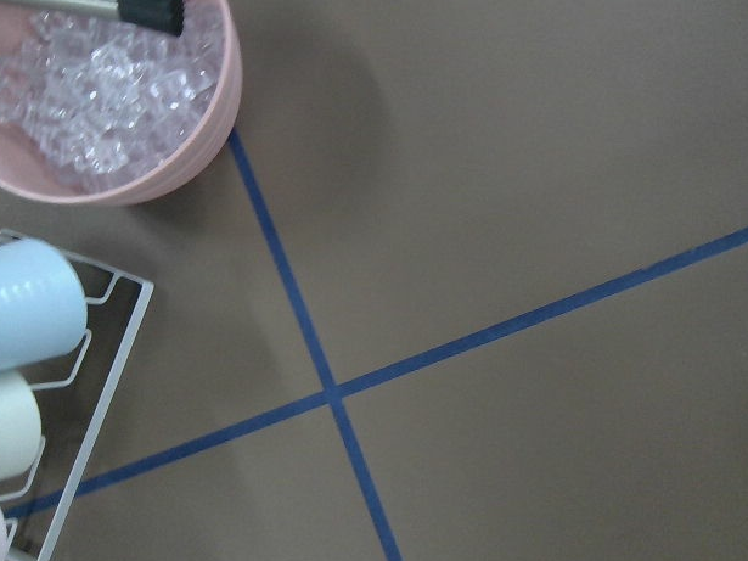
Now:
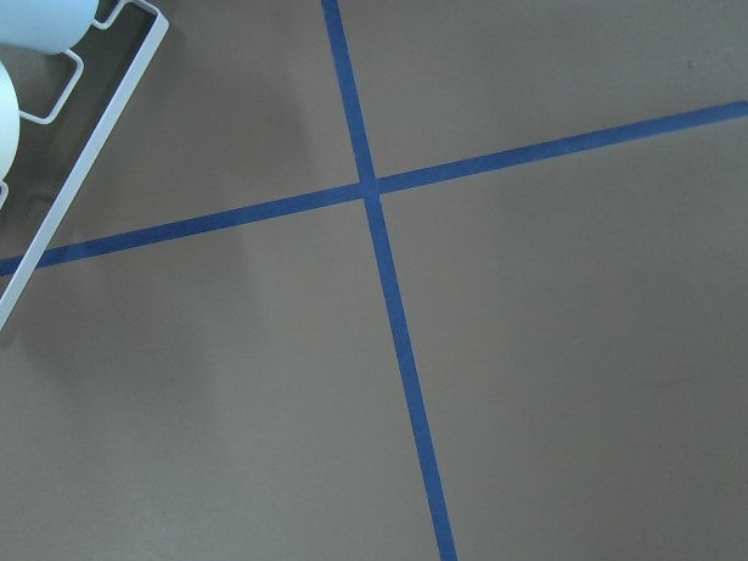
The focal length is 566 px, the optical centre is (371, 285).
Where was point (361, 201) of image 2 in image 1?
[327, 406]
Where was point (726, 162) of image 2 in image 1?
[637, 325]
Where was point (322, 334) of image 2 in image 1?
[311, 526]
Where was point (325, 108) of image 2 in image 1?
[286, 333]
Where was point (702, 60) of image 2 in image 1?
[598, 240]
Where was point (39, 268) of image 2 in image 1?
[76, 497]
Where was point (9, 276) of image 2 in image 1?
[54, 507]
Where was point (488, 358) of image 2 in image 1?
[456, 530]
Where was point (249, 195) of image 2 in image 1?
[235, 414]
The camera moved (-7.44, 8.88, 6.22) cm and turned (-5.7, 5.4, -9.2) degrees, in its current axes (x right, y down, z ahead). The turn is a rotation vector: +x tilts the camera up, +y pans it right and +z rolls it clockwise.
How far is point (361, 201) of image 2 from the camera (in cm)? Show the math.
Same point in image 1: (327, 406)
Lens distortion: small
With the camera's turn undone = (327, 406) rotated by (5.7, -5.4, 9.2) degrees = (260, 337)
Shift in y = 337 − 201 = 136 px
Pixels from centre = 337 − 285 = 52 px
Depth = (focal length × move down − pixels from centre × move ahead) / shift = (566 × 8.88 − 52 × 6.22) / 136 = (5026.08 − 323.44) / 136 = 4702.64 / 136 = 34.6 cm
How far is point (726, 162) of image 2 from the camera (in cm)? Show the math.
Same point in image 1: (637, 325)
Lens distortion: small
With the camera's turn undone = (637, 325) rotated by (5.7, -5.4, 9.2) degrees = (569, 304)
Shift in x = 569 − 726 = -157 px
Pixels from centre = 569 − 371 = 198 px
Depth = (focal length × move right − pixels from centre × move ahead) / shift = (566 × (-7.44) − 198 × 6.22) / (-157) = (-4211.04 − 1231.56) / (-157) = -5442.6 / (-157) = 34.7 cm
